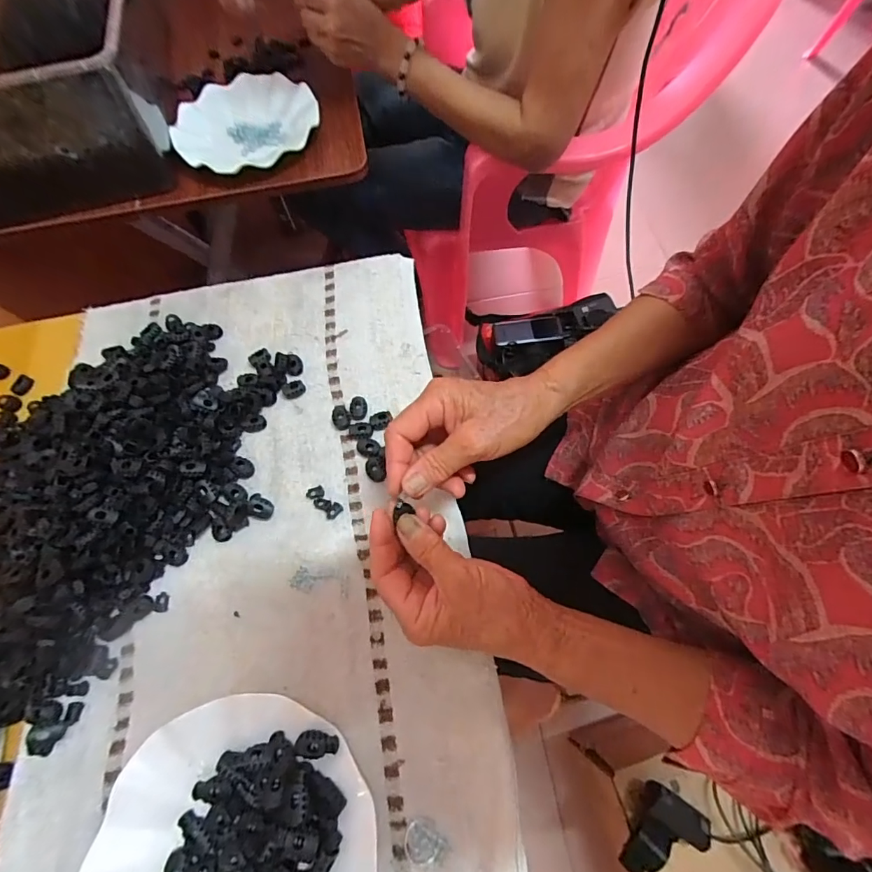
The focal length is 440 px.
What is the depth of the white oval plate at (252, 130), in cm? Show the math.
Edges: (172, 147), (316, 99)
True size ≈ 19.4 cm
Size in the image = sqrt((316 - 172)^2 + (147 - 99)^2) = 152 px
Depth = focal length * true size / size in the image = 440 * 19.4 / 152 = 56.2 cm
